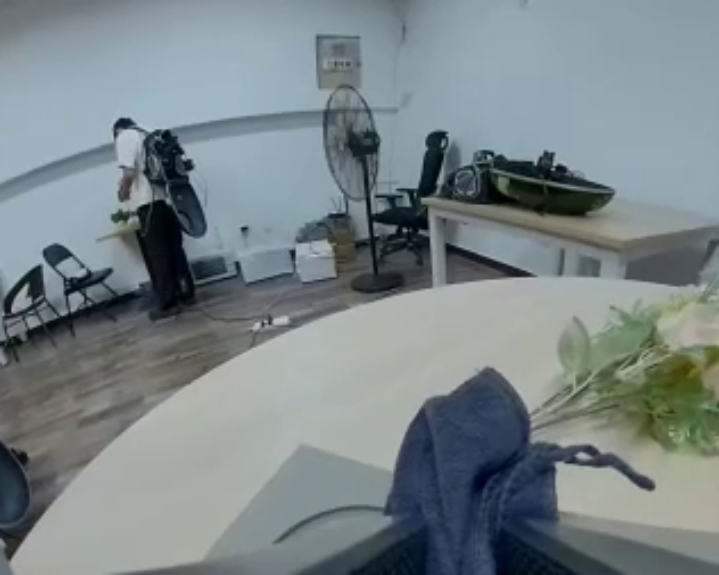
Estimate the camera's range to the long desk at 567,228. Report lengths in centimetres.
The long desk at 567,228 sits about 83.0 centimetres away.
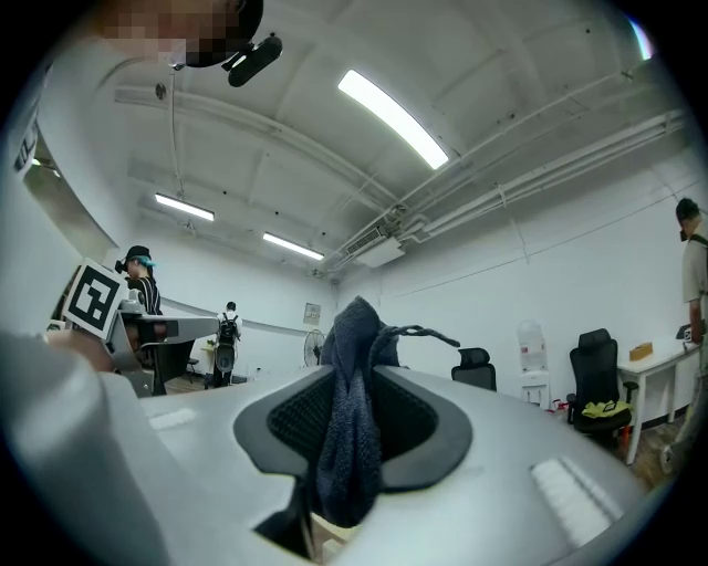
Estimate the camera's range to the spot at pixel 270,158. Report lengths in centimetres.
The spot at pixel 270,158 sits about 200.4 centimetres away.
